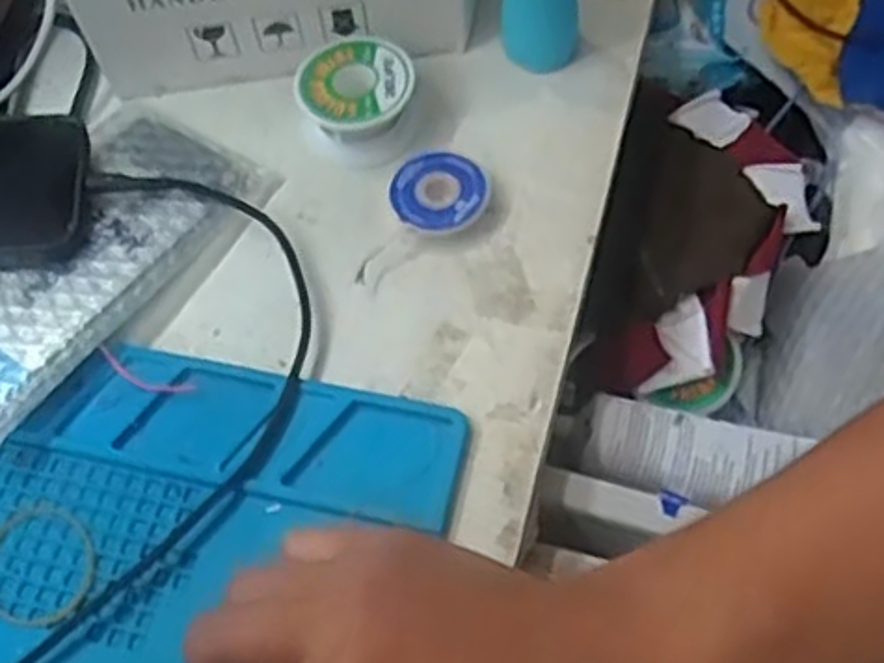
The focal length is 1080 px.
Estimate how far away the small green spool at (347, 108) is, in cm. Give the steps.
Endpoints: (355, 35), (355, 165)
Physical size ≈ 5.9 cm
Size in pixels = 165 - 35 = 130 px
Depth = focal length * physical size / size in pixels = 1080 * 5.9 / 130 = 49.0 cm
